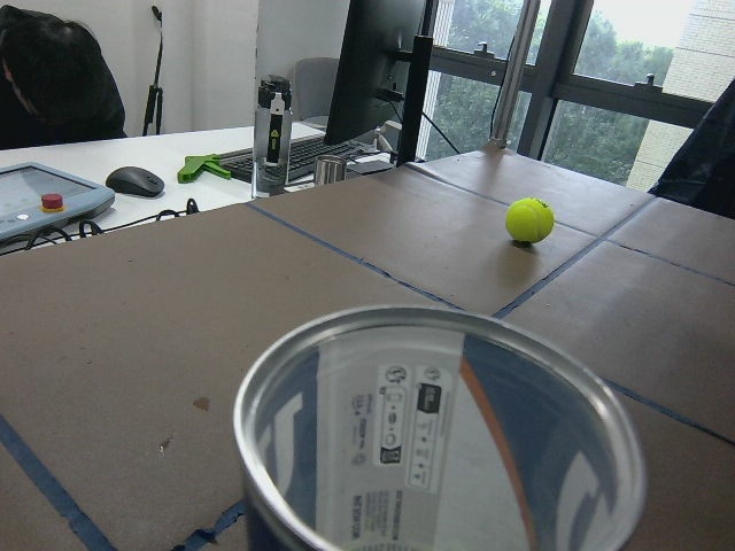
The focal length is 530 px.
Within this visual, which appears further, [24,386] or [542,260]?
[542,260]

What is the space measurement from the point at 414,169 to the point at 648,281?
0.491 metres

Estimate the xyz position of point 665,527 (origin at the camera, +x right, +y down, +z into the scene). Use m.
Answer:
(0.198, 0.166, 0.353)

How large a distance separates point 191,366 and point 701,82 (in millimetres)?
2550

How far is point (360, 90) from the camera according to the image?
3.332ft

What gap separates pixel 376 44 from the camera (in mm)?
1015

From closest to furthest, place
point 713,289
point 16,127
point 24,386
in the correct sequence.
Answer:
point 24,386 < point 713,289 < point 16,127

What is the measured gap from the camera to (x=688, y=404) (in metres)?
0.481

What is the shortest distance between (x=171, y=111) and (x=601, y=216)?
87.59 inches

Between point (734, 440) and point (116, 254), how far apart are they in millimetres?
617

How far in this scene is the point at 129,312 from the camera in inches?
19.04

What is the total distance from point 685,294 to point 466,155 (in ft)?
2.078

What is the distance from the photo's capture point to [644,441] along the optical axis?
16.90 inches

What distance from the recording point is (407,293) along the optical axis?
59.4cm

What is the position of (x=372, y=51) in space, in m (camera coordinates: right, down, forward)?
(0.009, -0.431, 1.010)

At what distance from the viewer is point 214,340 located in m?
0.467

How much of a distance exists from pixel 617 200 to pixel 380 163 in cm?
57.0

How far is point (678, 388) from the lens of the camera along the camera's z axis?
0.503 meters

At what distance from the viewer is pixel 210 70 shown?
235.7 cm

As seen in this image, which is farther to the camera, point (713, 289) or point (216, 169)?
point (216, 169)

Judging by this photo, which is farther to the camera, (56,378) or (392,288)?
(392,288)

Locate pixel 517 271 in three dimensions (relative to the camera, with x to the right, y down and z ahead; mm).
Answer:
(193, -9, 690)

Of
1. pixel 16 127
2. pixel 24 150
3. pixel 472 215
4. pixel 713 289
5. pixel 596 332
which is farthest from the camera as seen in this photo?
pixel 16 127
